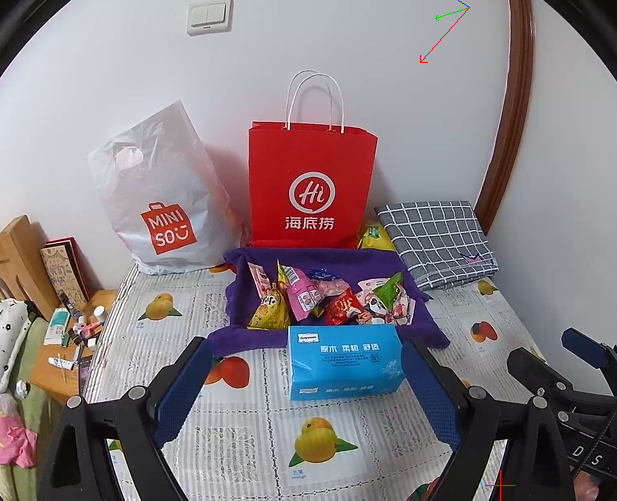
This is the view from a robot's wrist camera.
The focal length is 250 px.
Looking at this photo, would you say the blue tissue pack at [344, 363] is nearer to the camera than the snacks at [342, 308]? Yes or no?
Yes
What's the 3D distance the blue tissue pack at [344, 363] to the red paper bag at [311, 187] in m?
0.302 metres
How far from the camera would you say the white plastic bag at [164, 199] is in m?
0.363 metres
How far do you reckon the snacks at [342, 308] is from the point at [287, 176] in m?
0.241 metres
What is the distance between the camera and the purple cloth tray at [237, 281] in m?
0.417 metres
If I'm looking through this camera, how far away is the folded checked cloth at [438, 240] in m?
0.573 metres
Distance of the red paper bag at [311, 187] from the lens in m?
0.446 metres
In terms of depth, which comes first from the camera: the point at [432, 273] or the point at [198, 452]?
The point at [198, 452]
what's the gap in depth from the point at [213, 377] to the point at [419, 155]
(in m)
0.260 metres
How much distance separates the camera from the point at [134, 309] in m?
0.376 metres
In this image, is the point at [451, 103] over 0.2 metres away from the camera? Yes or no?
Yes
